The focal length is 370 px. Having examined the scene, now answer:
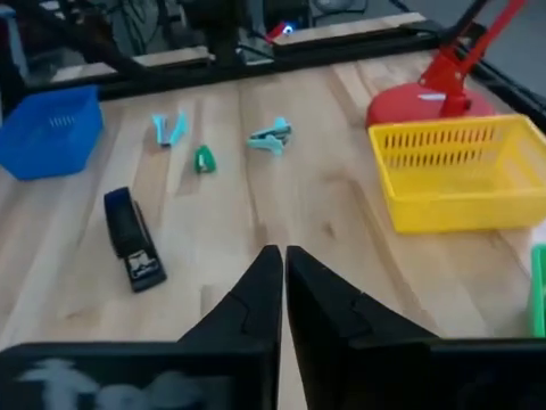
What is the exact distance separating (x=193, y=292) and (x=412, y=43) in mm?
559

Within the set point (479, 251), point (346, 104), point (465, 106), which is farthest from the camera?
point (346, 104)

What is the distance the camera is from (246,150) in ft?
1.564

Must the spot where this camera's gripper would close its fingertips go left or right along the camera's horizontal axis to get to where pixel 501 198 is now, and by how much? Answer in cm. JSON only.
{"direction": "right", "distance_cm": 18.0}

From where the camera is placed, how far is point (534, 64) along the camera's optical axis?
2347 mm

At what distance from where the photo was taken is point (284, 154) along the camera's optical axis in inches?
18.30

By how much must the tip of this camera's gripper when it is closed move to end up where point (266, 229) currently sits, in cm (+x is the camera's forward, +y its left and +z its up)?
(26.5, 1.2, -0.7)

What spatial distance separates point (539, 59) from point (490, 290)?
275.5cm

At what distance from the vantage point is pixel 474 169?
16.05 inches

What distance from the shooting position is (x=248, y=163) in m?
0.458

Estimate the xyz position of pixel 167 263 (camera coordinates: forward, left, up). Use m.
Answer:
(0.353, 0.102, -0.057)

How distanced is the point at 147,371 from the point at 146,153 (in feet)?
1.633

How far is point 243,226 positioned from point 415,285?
16.9cm

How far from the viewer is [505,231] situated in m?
0.346

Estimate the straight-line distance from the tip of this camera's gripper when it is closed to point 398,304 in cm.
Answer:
22.4

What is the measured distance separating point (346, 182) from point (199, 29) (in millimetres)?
379

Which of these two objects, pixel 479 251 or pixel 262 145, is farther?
pixel 262 145

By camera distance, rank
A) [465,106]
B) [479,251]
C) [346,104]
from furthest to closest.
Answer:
[346,104], [465,106], [479,251]

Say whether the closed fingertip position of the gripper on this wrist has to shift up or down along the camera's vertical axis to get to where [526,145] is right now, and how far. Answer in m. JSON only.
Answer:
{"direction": "up", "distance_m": 0.076}

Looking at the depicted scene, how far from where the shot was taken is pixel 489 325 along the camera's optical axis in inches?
11.17

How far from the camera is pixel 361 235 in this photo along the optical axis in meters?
0.358

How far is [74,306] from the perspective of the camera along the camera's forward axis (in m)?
0.325

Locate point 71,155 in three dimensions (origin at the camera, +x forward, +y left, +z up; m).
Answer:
(0.451, 0.254, 0.062)

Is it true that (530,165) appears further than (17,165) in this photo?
No

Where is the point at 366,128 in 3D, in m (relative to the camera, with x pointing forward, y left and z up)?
(0.484, -0.121, 0.100)

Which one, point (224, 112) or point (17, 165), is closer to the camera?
point (17, 165)

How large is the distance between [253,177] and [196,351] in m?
0.406
